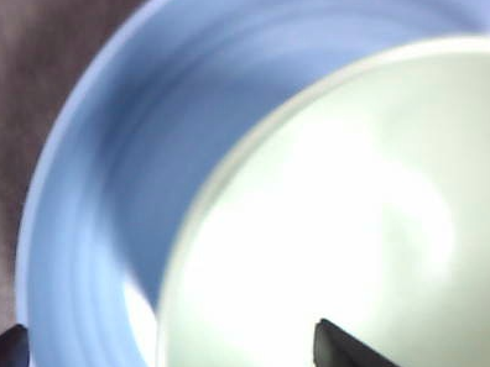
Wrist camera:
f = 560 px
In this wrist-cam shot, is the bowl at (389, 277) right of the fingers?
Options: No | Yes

Yes

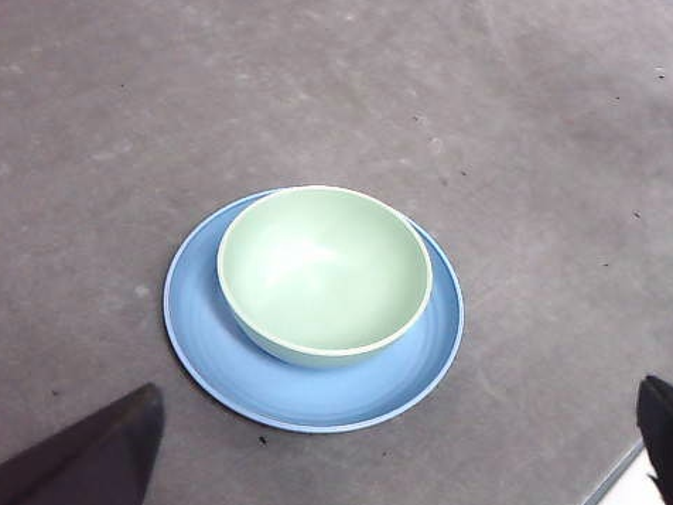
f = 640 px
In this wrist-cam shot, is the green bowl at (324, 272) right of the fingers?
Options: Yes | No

No

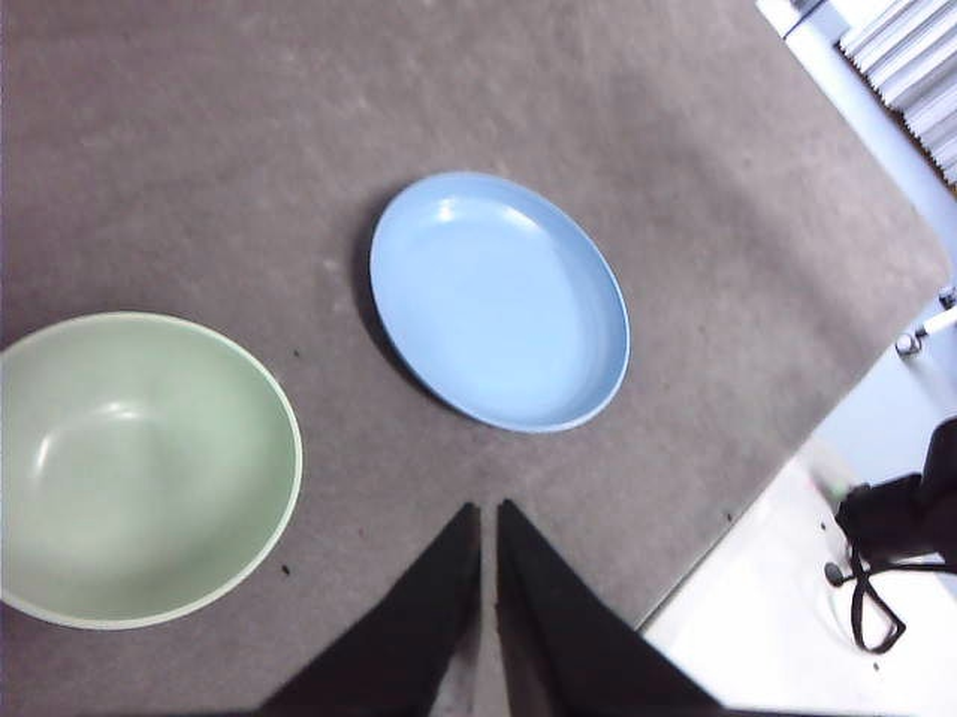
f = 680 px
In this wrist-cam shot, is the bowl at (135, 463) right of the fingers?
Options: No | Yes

No

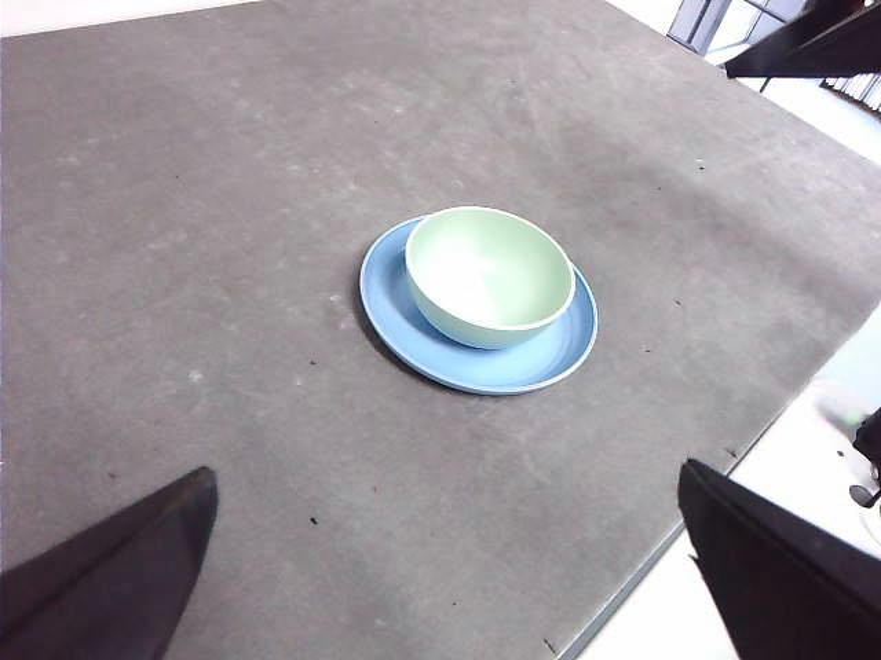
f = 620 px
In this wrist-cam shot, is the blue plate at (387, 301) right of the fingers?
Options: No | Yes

No

